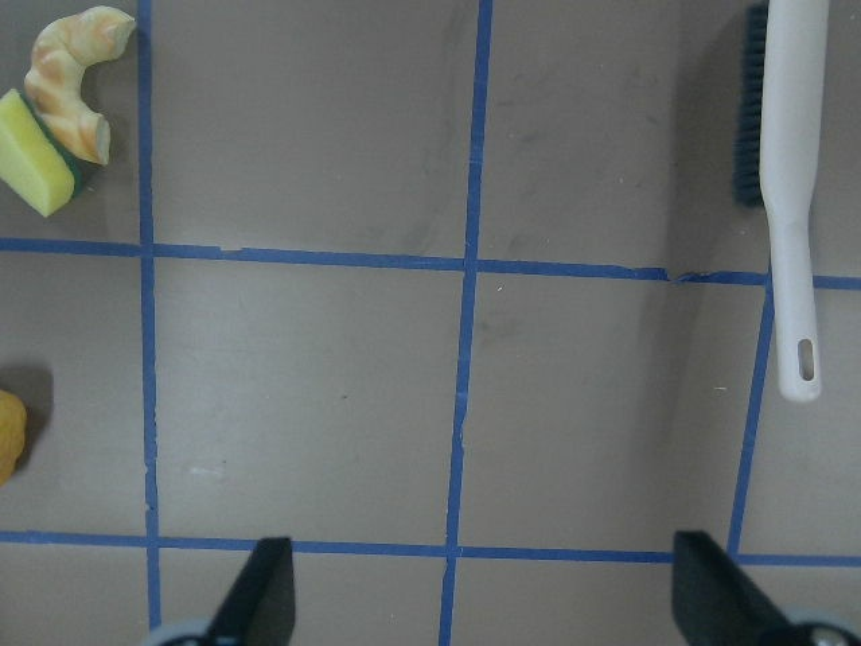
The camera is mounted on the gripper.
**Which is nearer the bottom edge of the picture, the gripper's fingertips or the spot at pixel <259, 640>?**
the spot at pixel <259, 640>

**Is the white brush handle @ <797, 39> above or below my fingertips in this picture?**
above

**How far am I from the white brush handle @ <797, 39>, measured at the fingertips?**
42.7 centimetres

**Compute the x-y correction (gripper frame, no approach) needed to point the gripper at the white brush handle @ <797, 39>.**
right by 23.3 centimetres, up by 22.5 centimetres

